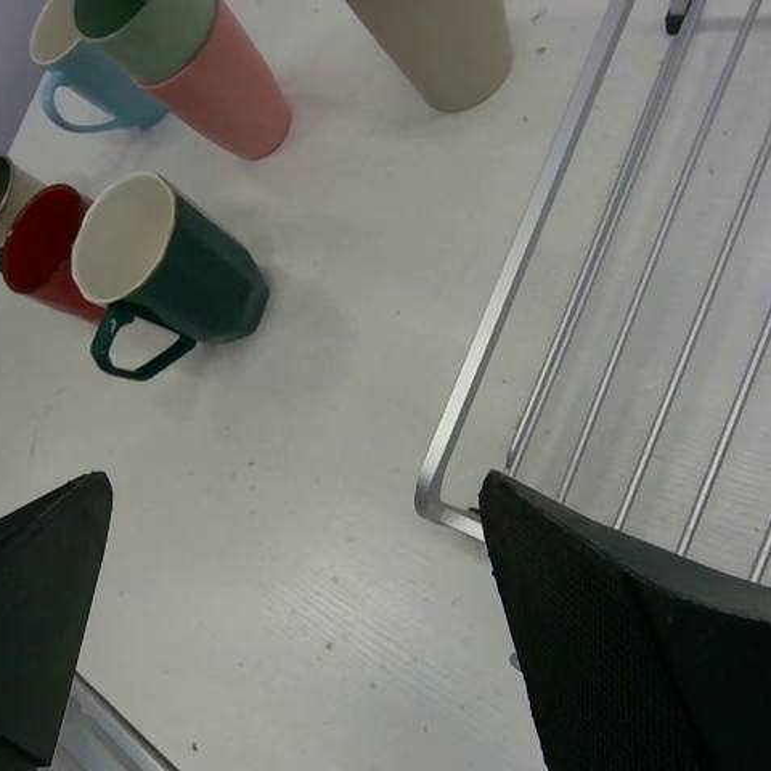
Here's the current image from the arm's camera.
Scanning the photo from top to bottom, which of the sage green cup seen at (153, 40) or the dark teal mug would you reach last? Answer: the dark teal mug
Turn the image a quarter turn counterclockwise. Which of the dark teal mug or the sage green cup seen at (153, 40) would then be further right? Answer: the dark teal mug
